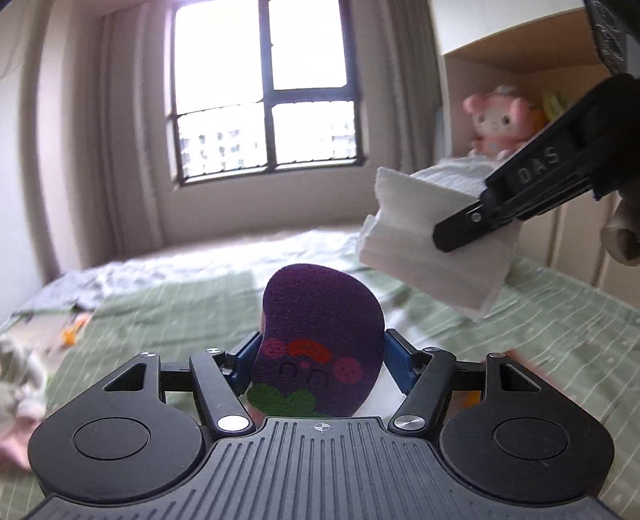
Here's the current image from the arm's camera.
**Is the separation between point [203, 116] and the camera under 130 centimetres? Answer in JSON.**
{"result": false}

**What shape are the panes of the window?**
Roughly rectangular

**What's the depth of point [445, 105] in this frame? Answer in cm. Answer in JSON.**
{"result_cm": 122.6}

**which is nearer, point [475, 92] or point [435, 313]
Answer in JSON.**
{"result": "point [435, 313]"}

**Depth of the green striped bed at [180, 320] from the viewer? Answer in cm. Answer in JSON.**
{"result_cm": 67.2}

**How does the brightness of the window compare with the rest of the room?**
The window is overexposed and much brighter than the rest of the room.

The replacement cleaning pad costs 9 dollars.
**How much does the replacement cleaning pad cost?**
The replacement cleaning pad costs 9 dollars.

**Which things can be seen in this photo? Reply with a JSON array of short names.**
["black robot gripper", "second robot gripper", "purple eggplant-shaped sponge", "white tissue", "bed with green checked cover", "window", "curtains", "pink plush toy", "shelf"]

